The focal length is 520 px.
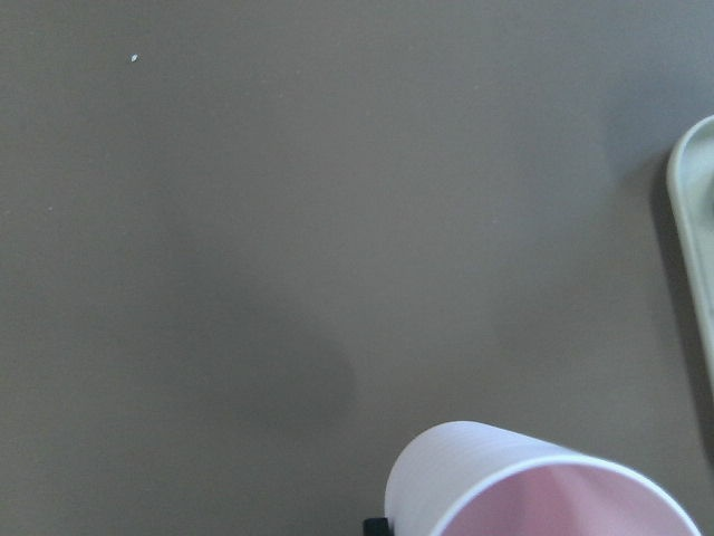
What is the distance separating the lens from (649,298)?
287 mm

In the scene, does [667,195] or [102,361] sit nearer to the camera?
[102,361]

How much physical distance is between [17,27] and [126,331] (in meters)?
0.171

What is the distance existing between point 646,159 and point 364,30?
0.174 m

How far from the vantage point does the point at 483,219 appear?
0.283 meters

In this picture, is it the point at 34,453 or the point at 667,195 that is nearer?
the point at 34,453

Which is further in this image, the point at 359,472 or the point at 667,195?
the point at 667,195

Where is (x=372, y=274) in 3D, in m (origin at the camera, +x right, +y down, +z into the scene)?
(0.008, 0.002, 0.278)

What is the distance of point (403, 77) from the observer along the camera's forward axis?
0.285 meters

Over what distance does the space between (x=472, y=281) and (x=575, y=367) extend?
7.3 cm

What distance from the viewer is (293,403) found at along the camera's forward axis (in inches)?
10.66

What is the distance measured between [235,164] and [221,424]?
0.447 feet

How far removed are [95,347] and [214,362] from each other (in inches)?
2.39

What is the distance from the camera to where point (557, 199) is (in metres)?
0.287

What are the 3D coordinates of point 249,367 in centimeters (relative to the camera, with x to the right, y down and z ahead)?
(-5.6, 5.0, 27.0)

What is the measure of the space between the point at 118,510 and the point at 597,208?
299mm

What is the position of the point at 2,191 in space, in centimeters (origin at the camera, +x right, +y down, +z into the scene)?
(-18.3, -4.1, 26.7)

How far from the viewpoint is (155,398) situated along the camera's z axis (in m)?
0.266

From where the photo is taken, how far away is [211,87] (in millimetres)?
277

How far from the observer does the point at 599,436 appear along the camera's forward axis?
28.1 centimetres

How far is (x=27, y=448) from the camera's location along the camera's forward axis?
0.855 feet
